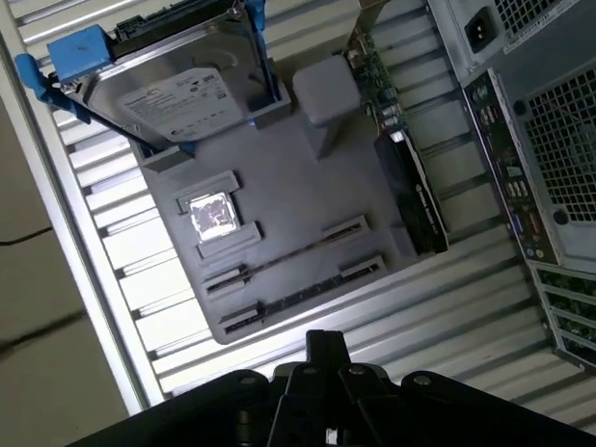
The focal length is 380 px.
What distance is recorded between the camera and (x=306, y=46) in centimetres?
33.3

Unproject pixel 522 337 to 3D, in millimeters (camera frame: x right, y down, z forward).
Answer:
(201, 102, 337)

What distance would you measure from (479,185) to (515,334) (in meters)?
0.138

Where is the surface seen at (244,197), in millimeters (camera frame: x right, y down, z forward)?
(-46, -23, 329)

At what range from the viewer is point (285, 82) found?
329 mm

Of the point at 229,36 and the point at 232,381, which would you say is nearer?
the point at 232,381

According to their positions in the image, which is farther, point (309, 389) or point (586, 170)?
point (586, 170)

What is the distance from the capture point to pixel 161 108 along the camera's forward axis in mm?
238

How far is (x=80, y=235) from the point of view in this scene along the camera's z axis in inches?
13.48

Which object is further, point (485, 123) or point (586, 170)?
point (485, 123)

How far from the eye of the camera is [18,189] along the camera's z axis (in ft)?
3.735

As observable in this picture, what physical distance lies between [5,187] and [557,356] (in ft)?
4.569

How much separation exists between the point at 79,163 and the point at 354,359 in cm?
30.0

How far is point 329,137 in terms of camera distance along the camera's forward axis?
24.4 centimetres

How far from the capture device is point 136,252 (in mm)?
337

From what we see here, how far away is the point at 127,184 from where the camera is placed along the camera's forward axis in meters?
0.336

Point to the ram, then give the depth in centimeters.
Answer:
[304, 295], 32.5 centimeters

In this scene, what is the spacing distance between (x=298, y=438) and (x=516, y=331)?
0.329 metres
